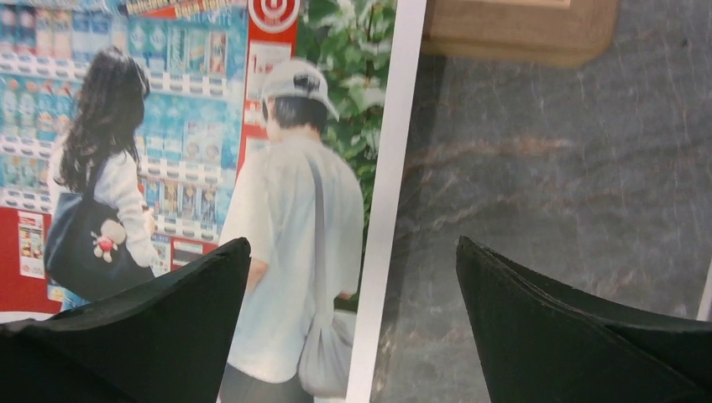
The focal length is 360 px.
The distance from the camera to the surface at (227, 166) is 20 centimeters.
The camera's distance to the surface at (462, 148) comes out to 21 centimeters.
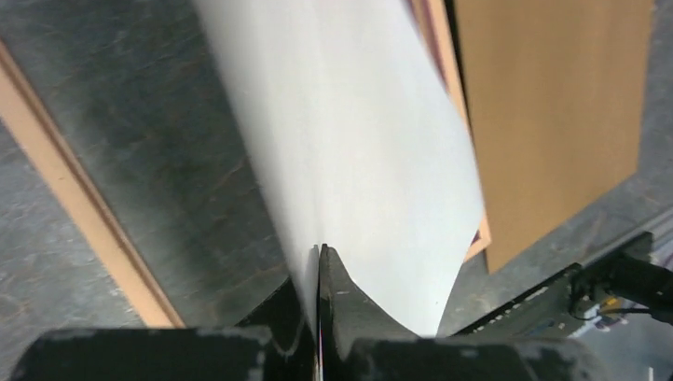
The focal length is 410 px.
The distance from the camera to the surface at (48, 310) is 28 centimeters.
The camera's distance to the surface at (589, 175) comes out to 55 centimeters.
